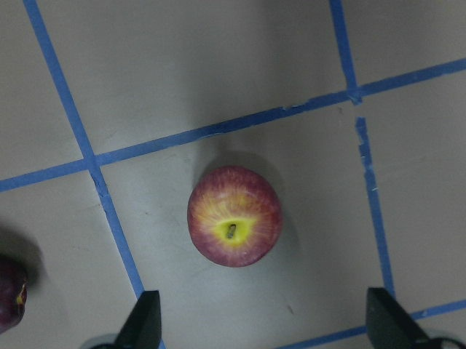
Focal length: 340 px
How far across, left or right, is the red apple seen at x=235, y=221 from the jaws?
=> I'd say 0.013m to the left.
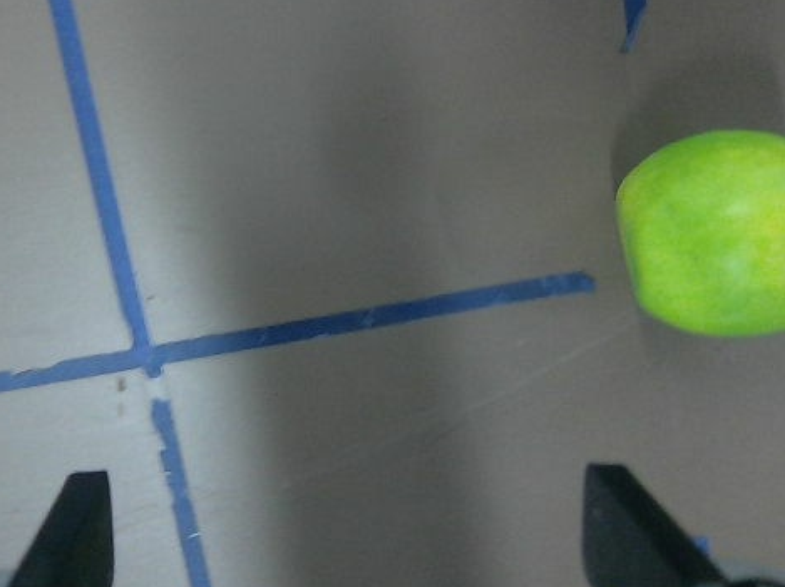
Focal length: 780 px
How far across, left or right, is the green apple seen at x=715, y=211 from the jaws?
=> I'd say 0.150m to the right.
